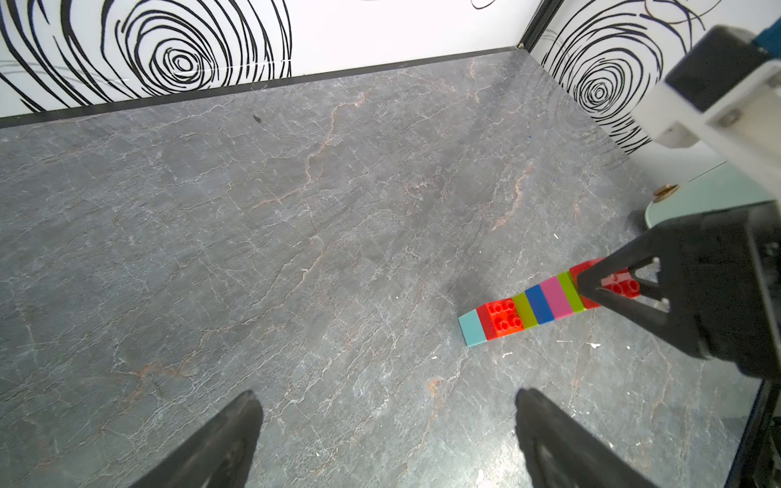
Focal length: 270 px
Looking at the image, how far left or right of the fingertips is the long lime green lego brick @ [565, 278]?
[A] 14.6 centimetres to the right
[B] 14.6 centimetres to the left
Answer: [A] 14.6 centimetres to the right
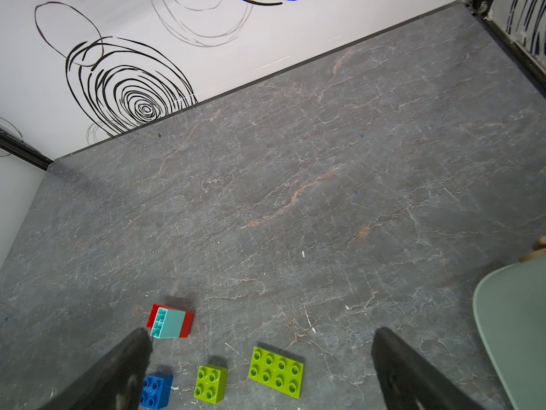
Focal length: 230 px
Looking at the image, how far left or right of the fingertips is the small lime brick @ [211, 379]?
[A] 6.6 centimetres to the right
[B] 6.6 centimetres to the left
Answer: [B] 6.6 centimetres to the left
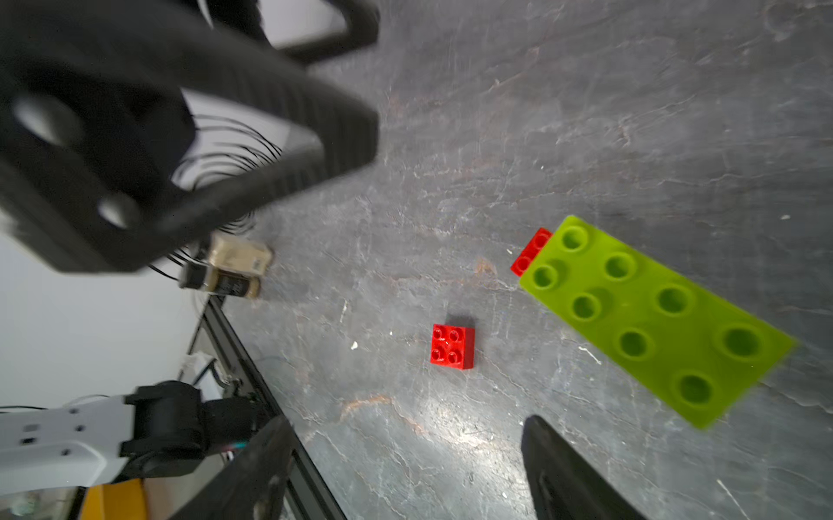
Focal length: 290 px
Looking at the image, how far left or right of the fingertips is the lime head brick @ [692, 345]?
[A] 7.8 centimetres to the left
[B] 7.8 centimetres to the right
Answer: [B] 7.8 centimetres to the right
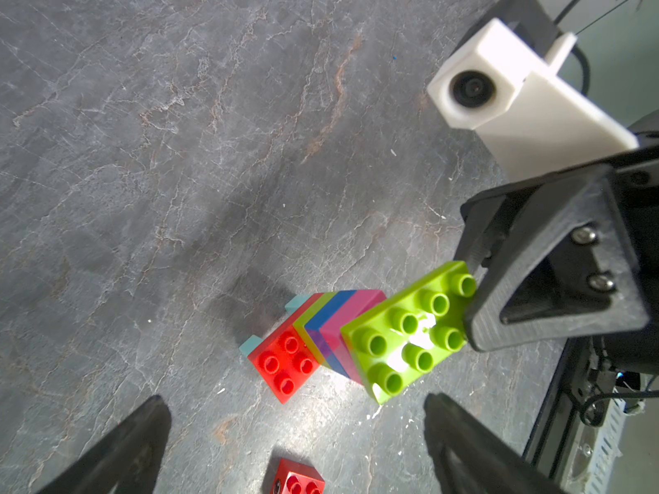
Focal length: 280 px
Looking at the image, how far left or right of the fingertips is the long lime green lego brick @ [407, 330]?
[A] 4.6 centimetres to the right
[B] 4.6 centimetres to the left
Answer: [A] 4.6 centimetres to the right
